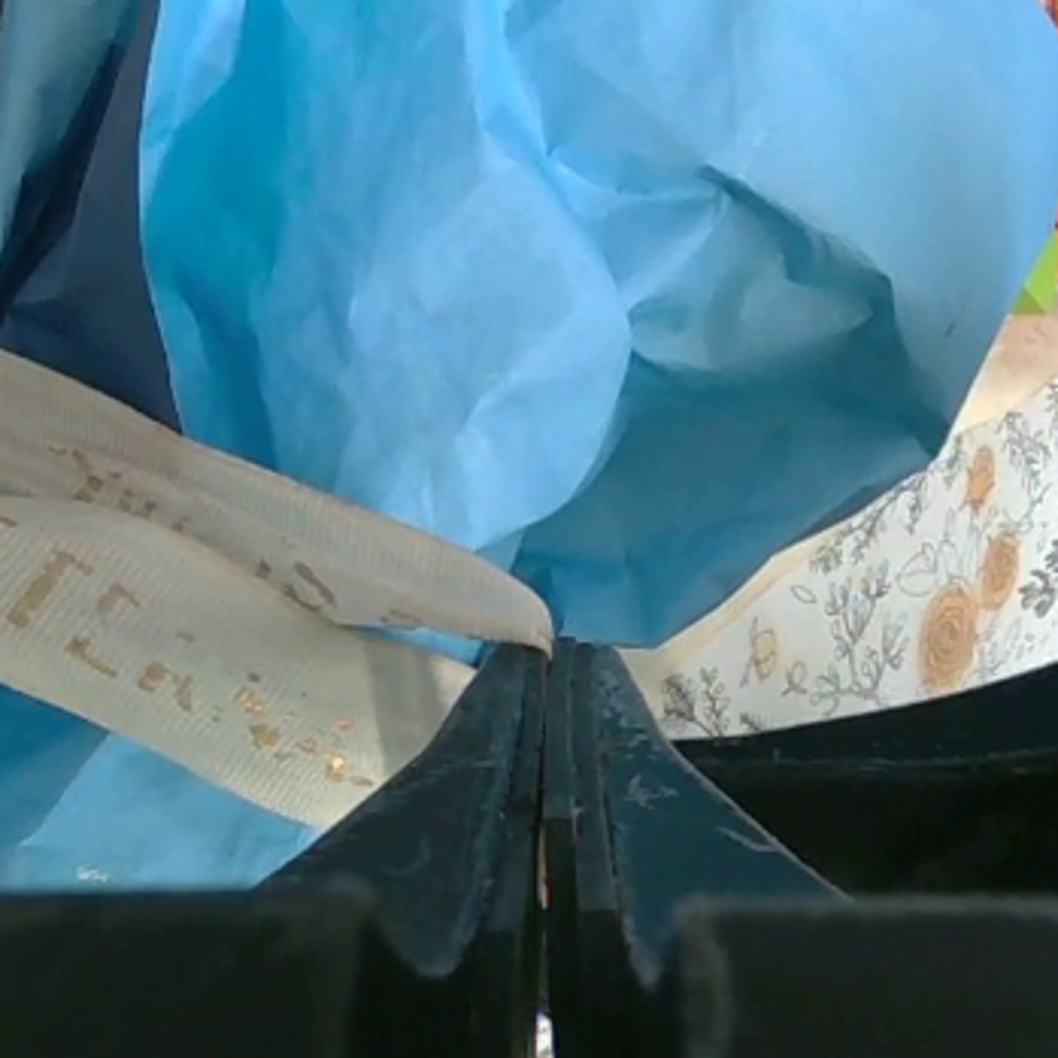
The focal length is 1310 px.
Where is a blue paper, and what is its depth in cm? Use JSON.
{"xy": [616, 86], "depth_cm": 16.9}
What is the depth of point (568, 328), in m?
0.17
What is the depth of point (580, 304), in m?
0.17
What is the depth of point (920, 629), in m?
0.42
